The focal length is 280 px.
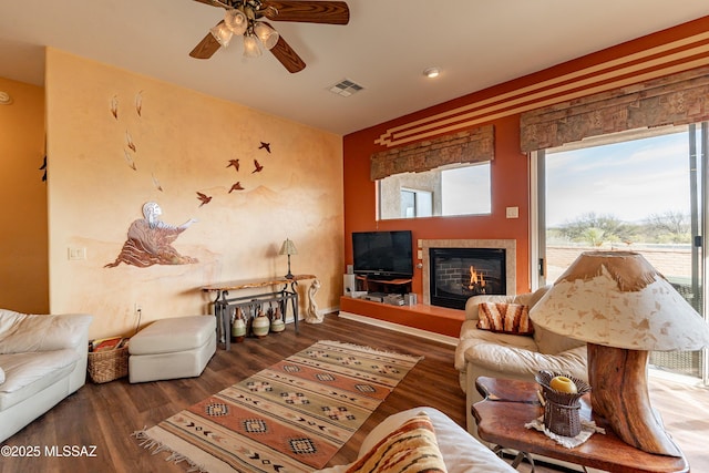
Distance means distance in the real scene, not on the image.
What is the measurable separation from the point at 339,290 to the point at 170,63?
12.5 feet

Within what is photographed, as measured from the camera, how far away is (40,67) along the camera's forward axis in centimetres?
286

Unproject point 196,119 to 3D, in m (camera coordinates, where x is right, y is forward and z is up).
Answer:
(-1.92, 3.37, 1.43)

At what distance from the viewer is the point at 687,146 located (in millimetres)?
2348

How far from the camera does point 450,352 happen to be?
119 inches

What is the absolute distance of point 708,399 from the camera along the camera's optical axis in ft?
6.86

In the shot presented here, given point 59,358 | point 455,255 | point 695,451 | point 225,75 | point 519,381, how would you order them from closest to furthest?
1. point 519,381
2. point 695,451
3. point 59,358
4. point 225,75
5. point 455,255

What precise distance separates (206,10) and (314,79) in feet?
3.86

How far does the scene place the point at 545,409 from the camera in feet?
3.34

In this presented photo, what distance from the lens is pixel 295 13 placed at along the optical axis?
1.78 meters

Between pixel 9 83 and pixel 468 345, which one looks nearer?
pixel 468 345

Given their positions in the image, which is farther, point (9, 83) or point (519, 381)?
point (9, 83)

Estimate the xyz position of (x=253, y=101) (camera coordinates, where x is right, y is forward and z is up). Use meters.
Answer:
(-1.32, 3.59, 1.76)

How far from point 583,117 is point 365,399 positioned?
3295 mm

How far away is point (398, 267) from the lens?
4.13 m

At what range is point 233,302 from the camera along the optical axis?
141 inches

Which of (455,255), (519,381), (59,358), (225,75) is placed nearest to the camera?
(519,381)

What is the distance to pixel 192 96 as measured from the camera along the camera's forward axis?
333 cm

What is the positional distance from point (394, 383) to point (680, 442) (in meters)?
1.79

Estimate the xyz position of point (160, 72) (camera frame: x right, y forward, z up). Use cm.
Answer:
(-207, 295, 175)

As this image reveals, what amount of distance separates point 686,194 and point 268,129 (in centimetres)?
454

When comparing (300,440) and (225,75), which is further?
(225,75)

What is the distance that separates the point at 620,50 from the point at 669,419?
120 inches
